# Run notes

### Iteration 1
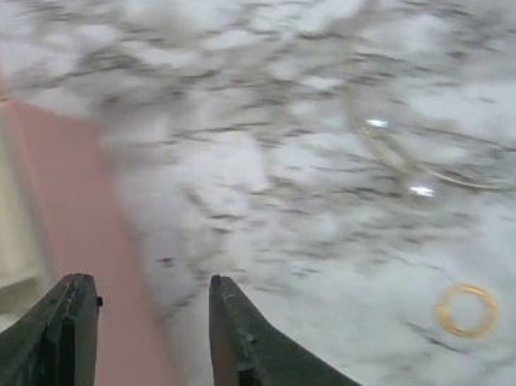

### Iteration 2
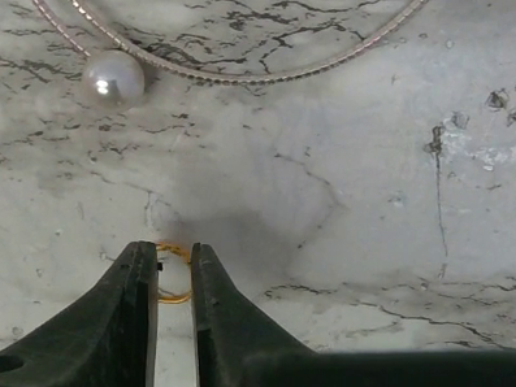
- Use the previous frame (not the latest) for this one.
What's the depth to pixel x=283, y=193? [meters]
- 0.283 m
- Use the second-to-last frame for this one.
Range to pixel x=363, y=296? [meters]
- 0.275 m
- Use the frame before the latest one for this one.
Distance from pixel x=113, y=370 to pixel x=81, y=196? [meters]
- 0.076 m
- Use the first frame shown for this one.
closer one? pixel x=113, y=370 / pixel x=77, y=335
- Pixel x=77, y=335
